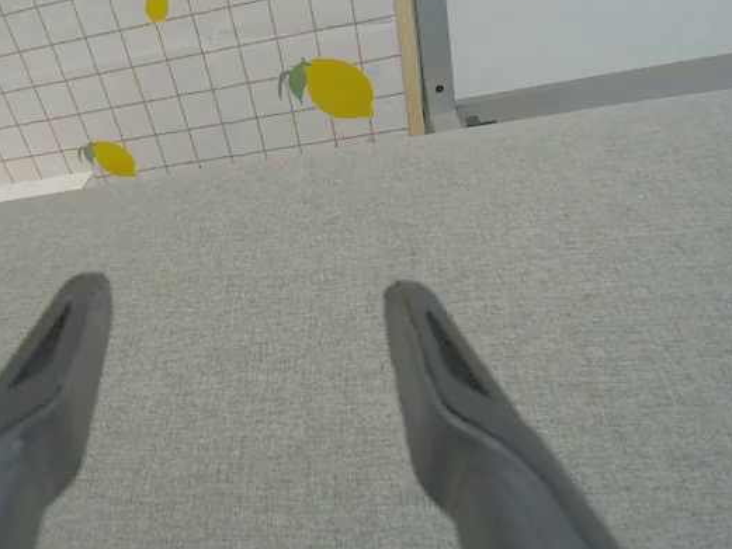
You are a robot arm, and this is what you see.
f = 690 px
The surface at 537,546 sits 7.4 centimeters from the camera.
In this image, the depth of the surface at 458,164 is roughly 37.8 centimeters.
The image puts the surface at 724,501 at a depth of 20.6 centimeters.
